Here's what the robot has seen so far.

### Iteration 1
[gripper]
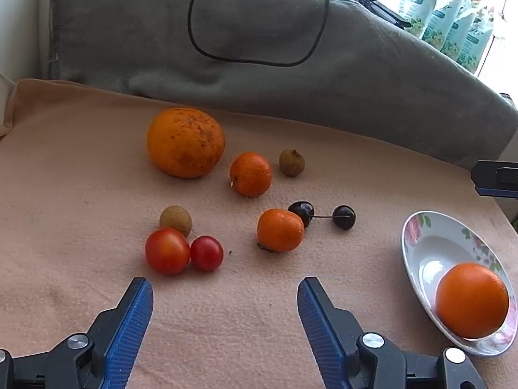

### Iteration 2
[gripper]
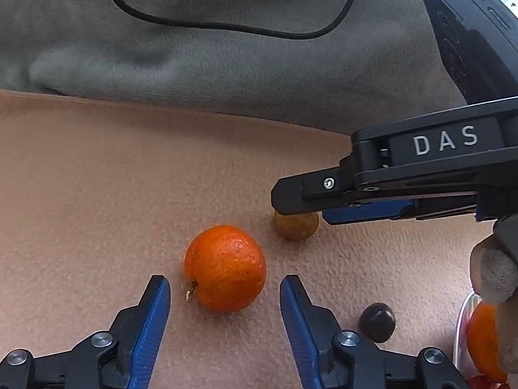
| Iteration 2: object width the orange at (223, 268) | 1.6 inches. |
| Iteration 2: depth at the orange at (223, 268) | 4.9 inches. |
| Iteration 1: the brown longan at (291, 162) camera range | 12.0 inches. |
